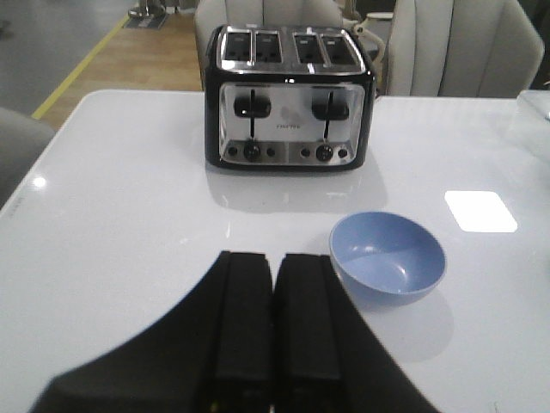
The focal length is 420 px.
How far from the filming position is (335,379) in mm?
70

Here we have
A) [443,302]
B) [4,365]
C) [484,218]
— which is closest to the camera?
[4,365]

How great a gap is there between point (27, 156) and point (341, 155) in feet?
1.745

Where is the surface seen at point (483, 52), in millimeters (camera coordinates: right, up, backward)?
(664, 429, -1359)

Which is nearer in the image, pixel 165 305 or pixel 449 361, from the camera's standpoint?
pixel 449 361

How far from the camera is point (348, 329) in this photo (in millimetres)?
84

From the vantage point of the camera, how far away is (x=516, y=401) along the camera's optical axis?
0.415 metres

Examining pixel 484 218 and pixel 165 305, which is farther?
pixel 484 218

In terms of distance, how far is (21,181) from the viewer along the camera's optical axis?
2.317 feet

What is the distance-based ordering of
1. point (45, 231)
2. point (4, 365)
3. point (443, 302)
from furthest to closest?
point (45, 231) > point (443, 302) > point (4, 365)

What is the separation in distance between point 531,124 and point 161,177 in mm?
753

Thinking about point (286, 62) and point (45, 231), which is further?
point (286, 62)

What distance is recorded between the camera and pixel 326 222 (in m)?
0.614

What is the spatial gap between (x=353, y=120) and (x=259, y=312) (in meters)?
0.584

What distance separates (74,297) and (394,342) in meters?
0.367

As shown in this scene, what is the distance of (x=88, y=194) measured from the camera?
2.106ft

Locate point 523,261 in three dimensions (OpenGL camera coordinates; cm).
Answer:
(33.1, -10.0, -56.8)

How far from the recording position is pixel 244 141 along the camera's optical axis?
660mm

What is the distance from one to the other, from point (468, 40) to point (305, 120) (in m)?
0.984

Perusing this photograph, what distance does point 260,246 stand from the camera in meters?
0.569

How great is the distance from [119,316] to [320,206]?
1.038 feet

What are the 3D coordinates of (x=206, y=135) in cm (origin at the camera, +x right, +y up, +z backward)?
(-10.8, 8.1, -66.0)

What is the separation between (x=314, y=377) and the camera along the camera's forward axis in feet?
0.233
